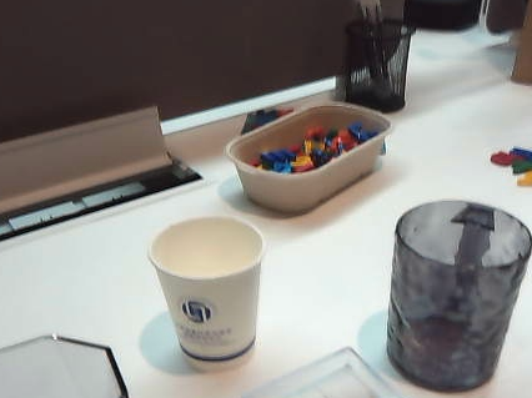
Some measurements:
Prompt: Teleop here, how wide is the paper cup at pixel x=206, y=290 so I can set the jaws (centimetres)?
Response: Approx. 6.1 centimetres

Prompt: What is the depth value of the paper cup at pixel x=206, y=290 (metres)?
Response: Approx. 0.329 metres

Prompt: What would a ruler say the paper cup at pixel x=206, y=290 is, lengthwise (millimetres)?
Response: Approx. 95 millimetres

